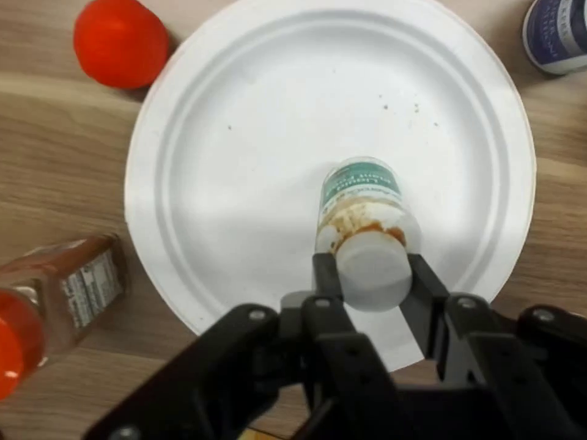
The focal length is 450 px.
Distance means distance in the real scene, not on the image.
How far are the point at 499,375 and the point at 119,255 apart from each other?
0.226 metres

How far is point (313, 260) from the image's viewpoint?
0.158 metres

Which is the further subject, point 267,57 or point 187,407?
point 267,57

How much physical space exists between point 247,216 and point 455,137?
0.122m

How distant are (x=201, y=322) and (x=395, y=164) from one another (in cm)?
14.8

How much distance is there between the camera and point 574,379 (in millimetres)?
113

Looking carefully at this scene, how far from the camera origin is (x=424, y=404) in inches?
3.56

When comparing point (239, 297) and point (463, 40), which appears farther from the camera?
point (239, 297)

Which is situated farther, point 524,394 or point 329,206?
point 329,206

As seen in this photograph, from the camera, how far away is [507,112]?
23.0 centimetres

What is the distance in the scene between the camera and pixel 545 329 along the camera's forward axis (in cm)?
11.5

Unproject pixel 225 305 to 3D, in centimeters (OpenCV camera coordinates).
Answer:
(-4.2, 5.2, 27.3)

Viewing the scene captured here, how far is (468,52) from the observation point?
0.735 feet

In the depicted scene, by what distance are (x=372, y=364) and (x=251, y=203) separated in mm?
178

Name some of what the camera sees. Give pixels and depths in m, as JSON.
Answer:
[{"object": "plate", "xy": [255, 146], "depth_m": 0.254}, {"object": "bottle", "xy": [362, 199], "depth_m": 0.177}]

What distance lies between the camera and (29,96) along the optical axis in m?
0.252

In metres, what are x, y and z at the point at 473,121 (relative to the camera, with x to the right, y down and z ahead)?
(0.092, -0.050, 0.232)

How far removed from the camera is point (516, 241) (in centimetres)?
24.5
